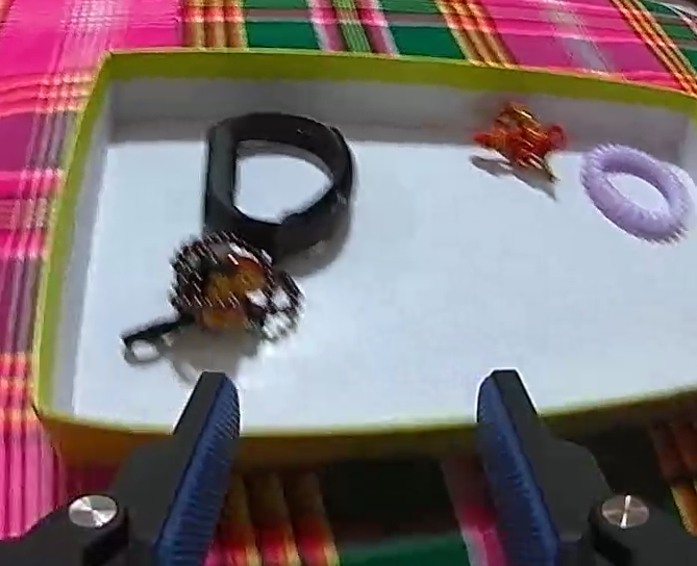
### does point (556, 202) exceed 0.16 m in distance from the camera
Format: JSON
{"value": true}

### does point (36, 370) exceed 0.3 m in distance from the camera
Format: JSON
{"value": false}

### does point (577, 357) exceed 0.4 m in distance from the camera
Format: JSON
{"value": false}

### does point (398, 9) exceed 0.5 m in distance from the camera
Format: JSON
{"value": false}

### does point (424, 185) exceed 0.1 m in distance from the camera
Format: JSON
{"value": true}

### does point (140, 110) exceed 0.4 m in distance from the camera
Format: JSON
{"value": false}

